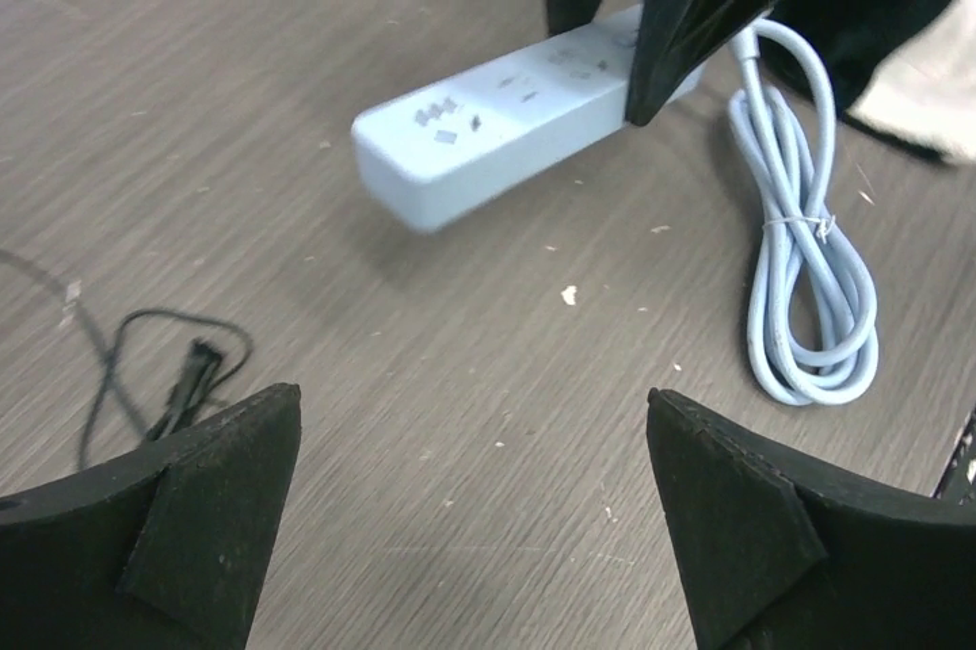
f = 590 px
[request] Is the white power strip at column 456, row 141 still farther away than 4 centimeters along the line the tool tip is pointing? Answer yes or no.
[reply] Yes
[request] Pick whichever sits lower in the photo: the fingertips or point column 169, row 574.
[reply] Point column 169, row 574
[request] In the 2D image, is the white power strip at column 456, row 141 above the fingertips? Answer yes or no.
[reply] Yes
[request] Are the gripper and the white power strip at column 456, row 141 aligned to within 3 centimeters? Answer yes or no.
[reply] Yes
